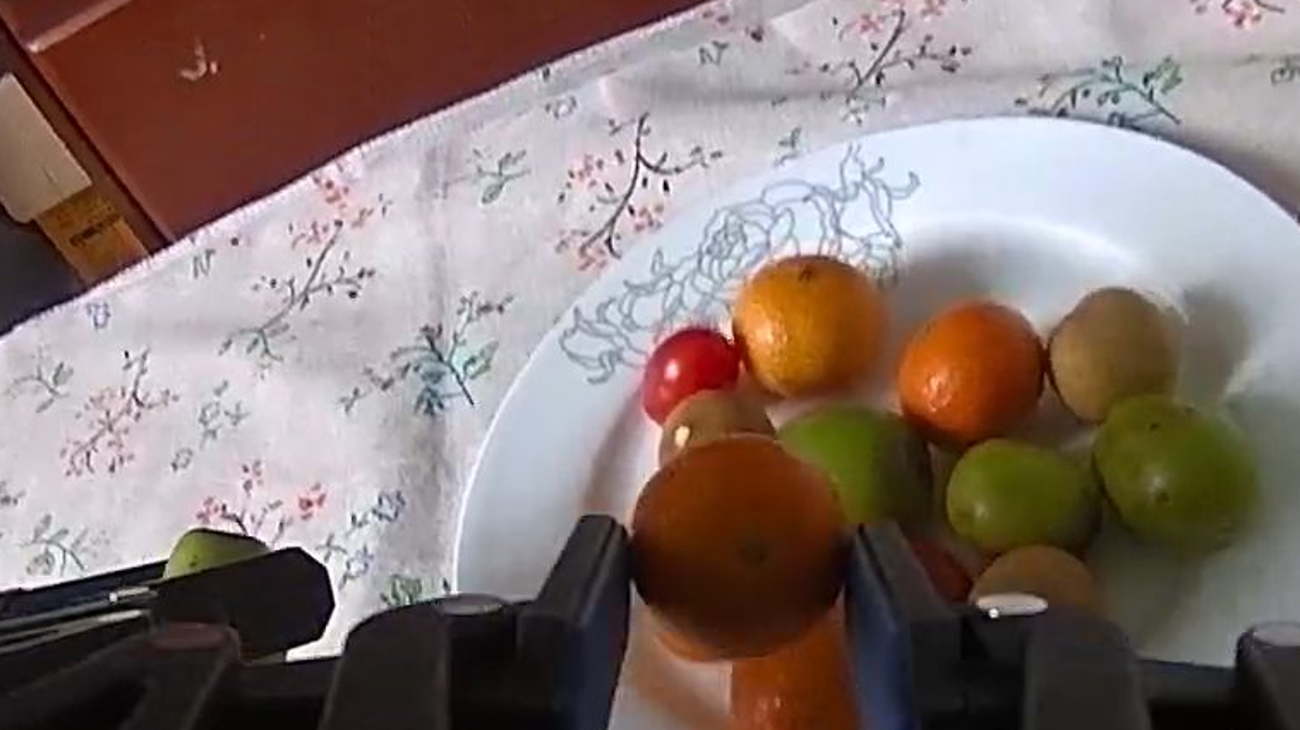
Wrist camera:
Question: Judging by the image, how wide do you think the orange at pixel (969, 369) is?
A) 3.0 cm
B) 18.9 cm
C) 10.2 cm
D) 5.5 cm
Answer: A

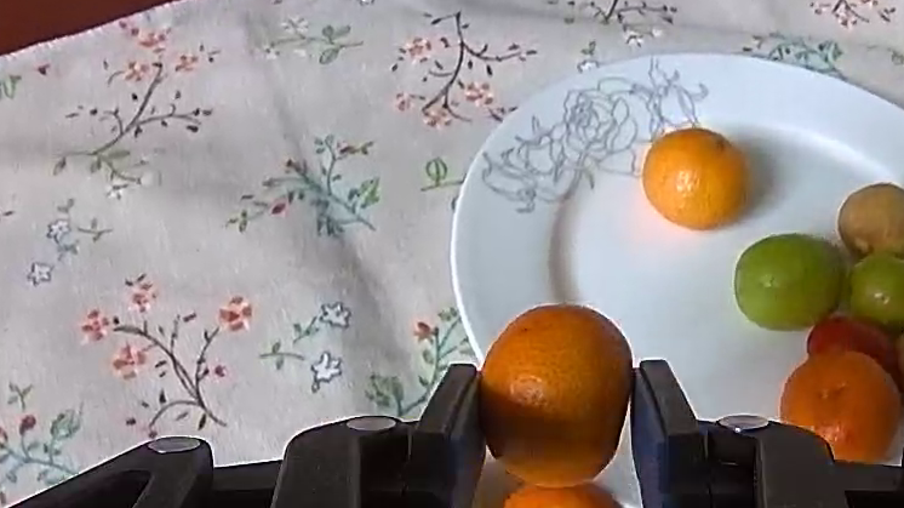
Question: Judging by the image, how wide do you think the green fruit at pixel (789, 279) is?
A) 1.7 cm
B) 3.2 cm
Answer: B

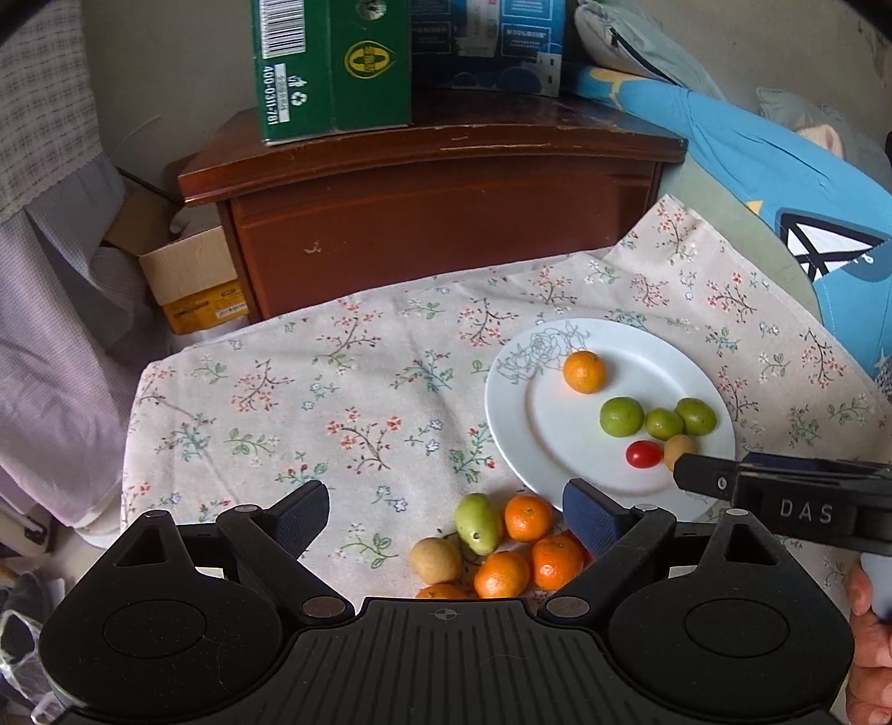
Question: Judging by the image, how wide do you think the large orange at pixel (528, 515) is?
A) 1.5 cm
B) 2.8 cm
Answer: B

